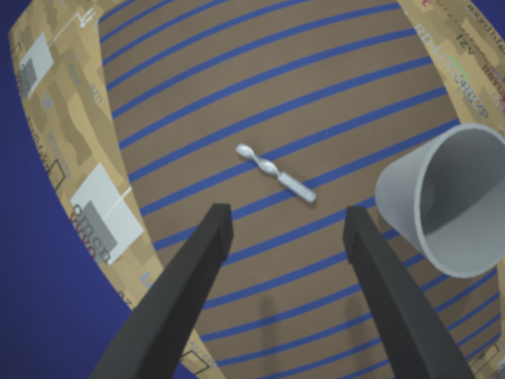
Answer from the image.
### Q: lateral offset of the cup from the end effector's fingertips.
That's 13.4 cm right.

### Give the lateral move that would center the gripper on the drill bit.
Approximately 0.6 cm left.

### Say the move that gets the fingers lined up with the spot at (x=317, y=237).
2.4 cm right and 5.9 cm down in the gripper frame.

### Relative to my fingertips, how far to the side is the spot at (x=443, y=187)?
Maybe 13.2 cm right.

